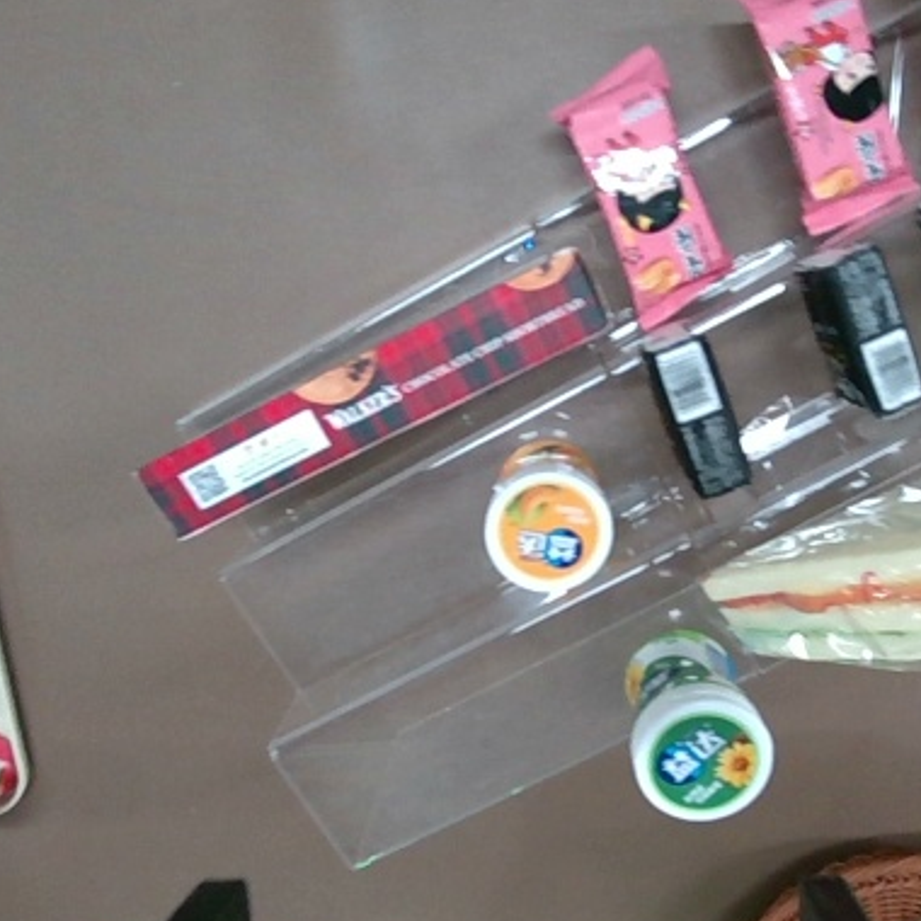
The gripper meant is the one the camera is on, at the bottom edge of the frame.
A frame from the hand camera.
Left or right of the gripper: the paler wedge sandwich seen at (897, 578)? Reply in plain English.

Right, no doubt.

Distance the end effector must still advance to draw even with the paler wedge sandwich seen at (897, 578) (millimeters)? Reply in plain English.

208 millimeters or so.

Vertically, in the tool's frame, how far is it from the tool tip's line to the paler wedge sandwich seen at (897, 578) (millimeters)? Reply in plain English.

Jog 22 millimeters up.

